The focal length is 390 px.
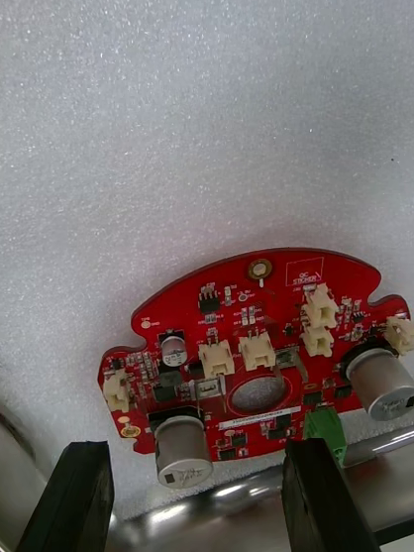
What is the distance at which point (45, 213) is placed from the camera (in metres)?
0.097

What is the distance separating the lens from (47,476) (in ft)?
0.437

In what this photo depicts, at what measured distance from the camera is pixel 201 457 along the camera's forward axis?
11.1cm

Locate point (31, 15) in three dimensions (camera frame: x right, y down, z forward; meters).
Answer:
(-0.037, -0.055, 0.079)

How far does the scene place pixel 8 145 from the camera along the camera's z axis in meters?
0.089

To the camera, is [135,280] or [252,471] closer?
[135,280]

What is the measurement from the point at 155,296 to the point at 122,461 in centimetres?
7.6

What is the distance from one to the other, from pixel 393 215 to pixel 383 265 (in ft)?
0.051

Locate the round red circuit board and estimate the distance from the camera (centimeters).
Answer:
(259, 363), 10.6 centimeters

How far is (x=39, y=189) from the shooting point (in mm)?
94

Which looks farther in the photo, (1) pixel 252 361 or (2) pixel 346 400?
(2) pixel 346 400

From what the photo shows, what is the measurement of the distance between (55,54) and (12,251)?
0.048m

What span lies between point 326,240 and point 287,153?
0.028 metres

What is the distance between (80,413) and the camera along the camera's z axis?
125 mm

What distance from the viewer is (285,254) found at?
94mm

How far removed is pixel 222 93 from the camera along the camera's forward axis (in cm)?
9.1

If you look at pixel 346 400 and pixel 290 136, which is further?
pixel 346 400

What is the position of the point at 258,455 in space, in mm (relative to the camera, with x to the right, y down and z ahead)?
(19, 66, 144)
